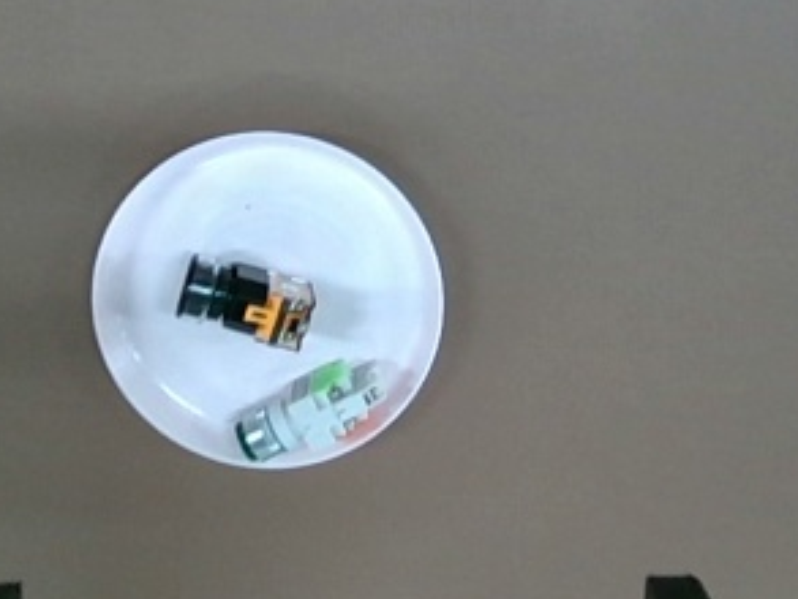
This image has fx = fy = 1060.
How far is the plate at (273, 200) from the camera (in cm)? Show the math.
True span ≈ 18.5 cm
Opposite edges: (93, 299), (442, 299)
Span in the image = 442 - 93 = 349 px
Depth = focal length · true span / span in the image = 1060 · 18.5 / 349 = 56.2 cm
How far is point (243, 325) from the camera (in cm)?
53.8
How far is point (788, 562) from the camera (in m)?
0.615
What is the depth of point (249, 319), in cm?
53.5
